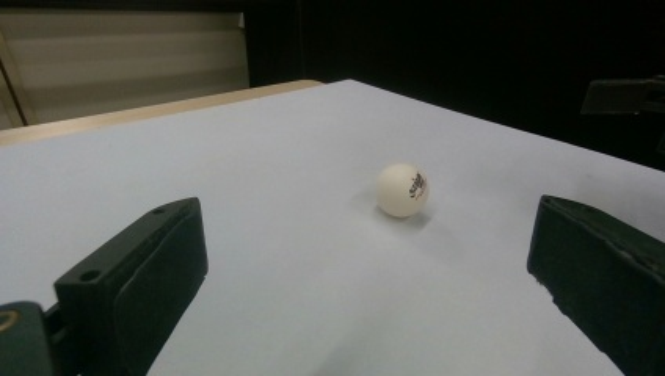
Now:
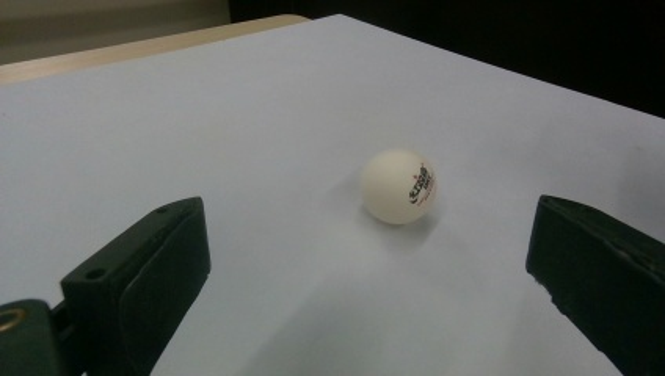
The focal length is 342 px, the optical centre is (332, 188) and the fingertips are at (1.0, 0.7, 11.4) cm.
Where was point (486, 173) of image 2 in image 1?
[470, 189]
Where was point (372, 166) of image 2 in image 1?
[380, 176]
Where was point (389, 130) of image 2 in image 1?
[392, 161]
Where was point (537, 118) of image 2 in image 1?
[510, 154]
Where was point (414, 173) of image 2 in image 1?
[412, 176]
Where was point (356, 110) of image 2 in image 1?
[366, 147]
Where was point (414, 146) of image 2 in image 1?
[413, 163]
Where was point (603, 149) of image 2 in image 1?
[561, 176]
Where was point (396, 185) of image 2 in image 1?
[399, 185]
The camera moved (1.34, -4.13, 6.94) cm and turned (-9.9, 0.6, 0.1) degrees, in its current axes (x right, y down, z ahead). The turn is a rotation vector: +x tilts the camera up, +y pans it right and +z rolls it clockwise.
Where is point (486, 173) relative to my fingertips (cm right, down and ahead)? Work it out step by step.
In image 1: (470, 189)
Lens distortion: small
Corrected for the turn = (470, 189) rotated by (9.9, -0.6, -0.1) degrees = (468, 129)
Parallax in y = 129 - 173 = -44 px
Pixels from centre = 129 - 188 = -59 px
Depth = (focal length · move down - pixels from centre · move ahead) / parallax = (342 · (-4.13) - (-59) · 6.94) / (-44) = (-1412.46 - (-409.46)) / (-44) = -1003 / (-44) = 22.8 cm
Right of the camera = (x - centre x) · depth / focal length = (486 - 332) · 22.8 / 342 = 10.3 cm
Down from the camera = (y - centre y) · depth / focal length = (173 - 188) · 22.8 / 342 = -1.0 cm
Offset = (right, down, depth) - fingertips = (10.3, -1.0, 22.8) - (1.0, 0.7, 11.4) = (9.3, -1.7, 11.4) cm
Between the fingers? no
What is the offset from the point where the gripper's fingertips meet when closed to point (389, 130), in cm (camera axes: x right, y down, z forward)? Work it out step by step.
In image 1: (392, 161)
Lens distortion: small
Corrected for the turn = (392, 161) rotated by (9.9, -0.6, -0.1) degrees = (390, 100)
Parallax in y = 100 - 130 = -30 px
Pixels from centre = 100 - 188 = -88 px
Depth = (focal length · move down - pixels from centre · move ahead) / parallax = (342 · (-4.13) - (-88) · 6.94) / (-30) = (-1412.46 - (-610.72)) / (-30) = -801.74 / (-30) = 26.7 cm
Right of the camera = (x - centre x) · depth / focal length = (389 - 332) · 26.7 / 342 = 4.4 cm
Down from the camera = (y - centre y) · depth / focal length = (130 - 188) · 26.7 / 342 = -4.5 cm
Offset = (right, down, depth) - fingertips = (4.4, -4.5, 26.7) - (1.0, 0.7, 11.4) = (3.4, -5.2, 15.3) cm
Between the fingers? no
